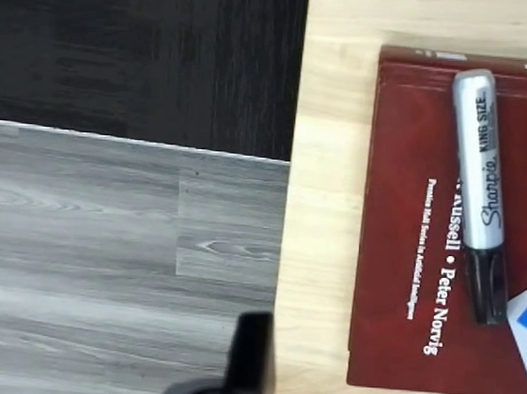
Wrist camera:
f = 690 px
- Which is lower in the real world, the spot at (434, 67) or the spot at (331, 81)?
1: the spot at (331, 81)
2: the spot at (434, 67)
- 1: the spot at (331, 81)
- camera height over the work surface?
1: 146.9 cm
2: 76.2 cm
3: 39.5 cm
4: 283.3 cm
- 3: 39.5 cm
